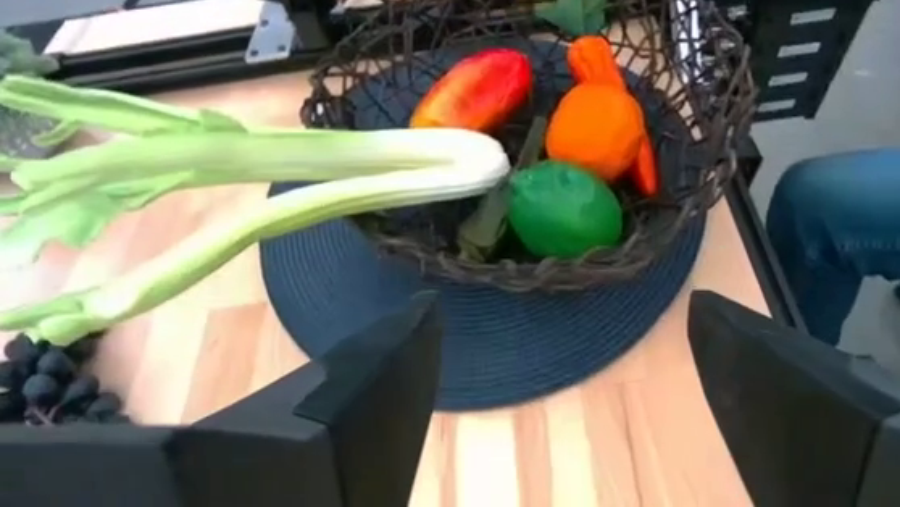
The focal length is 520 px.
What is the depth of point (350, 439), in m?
0.061
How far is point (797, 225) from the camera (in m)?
0.656
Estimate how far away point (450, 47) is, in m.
0.536
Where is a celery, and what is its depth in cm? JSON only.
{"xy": [244, 168], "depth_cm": 26.6}
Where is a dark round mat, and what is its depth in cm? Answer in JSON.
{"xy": [486, 347], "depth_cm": 36.6}
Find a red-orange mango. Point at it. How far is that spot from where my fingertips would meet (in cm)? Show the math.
Where the fingertips would meet: pixel (569, 312), depth ≈ 11.0 cm
Red-orange mango: pixel (471, 87), depth ≈ 41.4 cm
Ahead = object depth − fingertip depth = 41.4 − 11.0 = 30.4 cm
Right of the fingertips ≈ -4.9 cm
Down from the fingertips ≈ -12.5 cm
Straight-line distance = √(ahead² + right² + down²) = √(30.4² + (-4.9)² + (-12.5)²) = 33.2 cm
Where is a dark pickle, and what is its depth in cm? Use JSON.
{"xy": [486, 217], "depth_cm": 38.1}
